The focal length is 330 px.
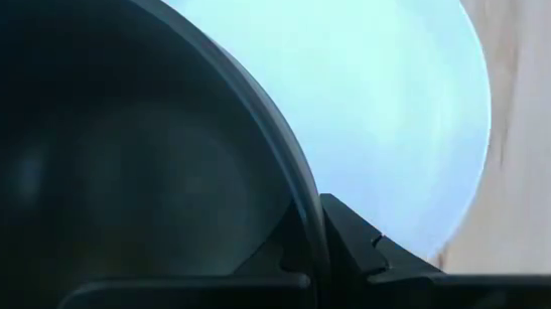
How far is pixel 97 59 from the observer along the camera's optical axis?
11.9 cm

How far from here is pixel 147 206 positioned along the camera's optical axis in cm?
13.8

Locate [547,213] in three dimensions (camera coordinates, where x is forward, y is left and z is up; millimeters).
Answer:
(206, -176, -38)

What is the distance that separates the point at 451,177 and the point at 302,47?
0.128m

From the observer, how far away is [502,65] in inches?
8.18

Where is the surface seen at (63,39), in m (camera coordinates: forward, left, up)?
(0.113, 0.072, 0.039)

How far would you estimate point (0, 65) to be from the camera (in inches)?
4.62

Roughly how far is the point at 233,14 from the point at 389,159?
0.481 ft

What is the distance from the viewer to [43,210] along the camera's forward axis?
0.452 feet

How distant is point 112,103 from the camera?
130 mm

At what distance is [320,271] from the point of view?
76 mm

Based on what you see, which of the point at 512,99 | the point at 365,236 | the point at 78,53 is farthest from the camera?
the point at 512,99

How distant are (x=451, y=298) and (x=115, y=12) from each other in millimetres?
117

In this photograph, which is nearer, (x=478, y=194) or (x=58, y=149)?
(x=58, y=149)

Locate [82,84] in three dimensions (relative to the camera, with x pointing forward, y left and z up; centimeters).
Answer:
(12.5, 7.3, 2.7)

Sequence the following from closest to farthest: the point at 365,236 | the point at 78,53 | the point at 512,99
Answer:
the point at 365,236 → the point at 78,53 → the point at 512,99

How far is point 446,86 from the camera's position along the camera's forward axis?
8.16 inches

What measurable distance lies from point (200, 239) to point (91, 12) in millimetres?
90

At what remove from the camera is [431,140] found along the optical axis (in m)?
0.211

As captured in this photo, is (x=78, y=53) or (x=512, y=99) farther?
(x=512, y=99)

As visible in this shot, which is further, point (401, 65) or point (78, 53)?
point (401, 65)

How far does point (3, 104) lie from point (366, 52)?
19.4 centimetres

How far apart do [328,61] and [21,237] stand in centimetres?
19.1
